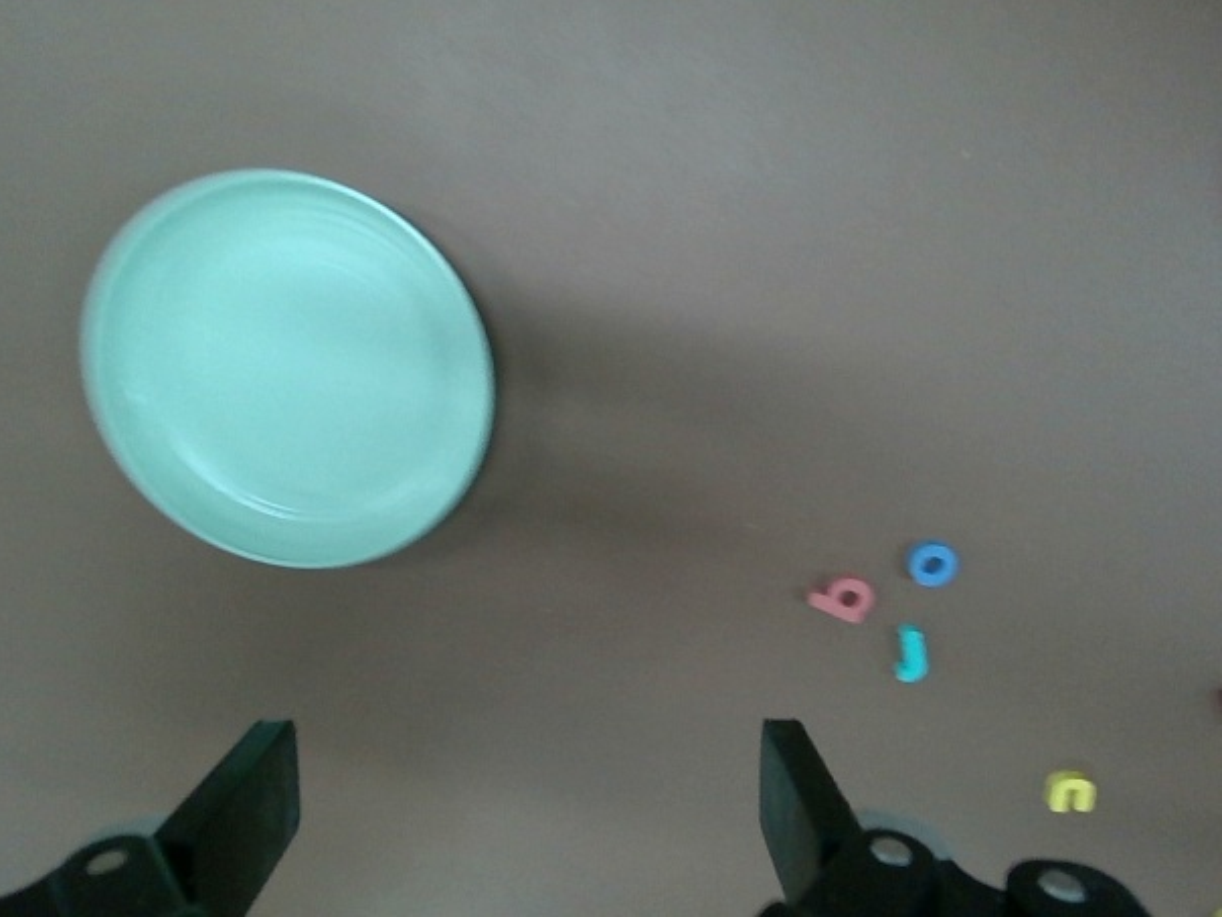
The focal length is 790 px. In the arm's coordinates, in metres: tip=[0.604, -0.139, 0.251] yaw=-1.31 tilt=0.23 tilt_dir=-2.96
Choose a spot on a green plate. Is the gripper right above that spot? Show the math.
Green plate: at (284, 351)
Going straight down, the gripper lands at: (568, 403)
Error right in the image ≈ -0.144 m
Error up in the image ≈ 0.032 m
Image right, in the arm's axes = (cos(yaw), sin(yaw)) = (cos(-1.31), sin(-1.31)) = (0.258, -0.966)
Image up, in the arm's axes = (-sin(yaw), cos(yaw)) = (0.966, 0.258)
Move = error right × image right + error up × image up = -0.144 × (0.258, -0.966) + 0.032 × (0.966, 0.258) = (-0.006, 0.147) m
Goal = tip + move = (0.604, -0.139) + (-0.006, 0.147) = (0.598, 0.008) m
Distance to move = √((-0.006)² + 0.147²) = 0.147 m
Lined up (within 0.02 m)? 0.147 ≥ 0.02, so no
